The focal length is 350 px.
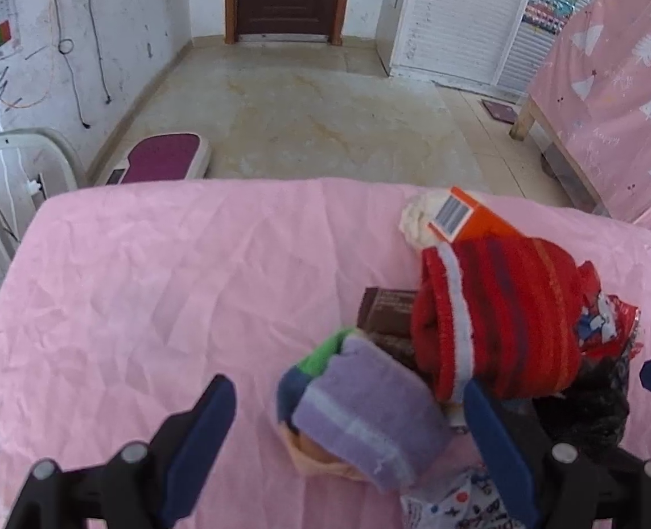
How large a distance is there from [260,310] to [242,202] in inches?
2.81

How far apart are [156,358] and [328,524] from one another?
10.2 cm

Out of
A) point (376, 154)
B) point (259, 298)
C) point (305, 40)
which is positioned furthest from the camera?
point (305, 40)

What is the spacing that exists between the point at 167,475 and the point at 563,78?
6.518 feet

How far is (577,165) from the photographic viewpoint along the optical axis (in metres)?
1.275

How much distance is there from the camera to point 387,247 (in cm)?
19.1

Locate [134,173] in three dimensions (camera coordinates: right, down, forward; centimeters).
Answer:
(-70.4, -34.5, 113.0)

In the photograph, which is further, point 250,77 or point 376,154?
point 250,77

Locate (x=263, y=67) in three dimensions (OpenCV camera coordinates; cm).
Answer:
(-41.9, -128.8, 201.0)

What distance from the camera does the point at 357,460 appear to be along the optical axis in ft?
0.323

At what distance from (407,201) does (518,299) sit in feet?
0.384

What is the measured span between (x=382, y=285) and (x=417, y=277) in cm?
2.1

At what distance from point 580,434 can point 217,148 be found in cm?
158.8

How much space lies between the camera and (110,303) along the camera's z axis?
0.506ft

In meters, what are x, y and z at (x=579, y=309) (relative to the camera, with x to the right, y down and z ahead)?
(0.106, 0.017, 0.118)

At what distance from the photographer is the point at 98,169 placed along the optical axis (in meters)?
1.294

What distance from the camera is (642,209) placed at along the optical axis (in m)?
0.917

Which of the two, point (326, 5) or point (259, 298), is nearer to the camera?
point (259, 298)

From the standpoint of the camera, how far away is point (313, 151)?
4.866 feet

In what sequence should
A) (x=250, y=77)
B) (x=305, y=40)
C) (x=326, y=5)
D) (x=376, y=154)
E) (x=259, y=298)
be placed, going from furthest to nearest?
(x=305, y=40) > (x=326, y=5) > (x=250, y=77) > (x=376, y=154) > (x=259, y=298)

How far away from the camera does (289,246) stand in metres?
0.184

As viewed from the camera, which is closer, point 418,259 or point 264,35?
point 418,259

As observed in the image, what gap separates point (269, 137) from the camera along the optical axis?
1524mm
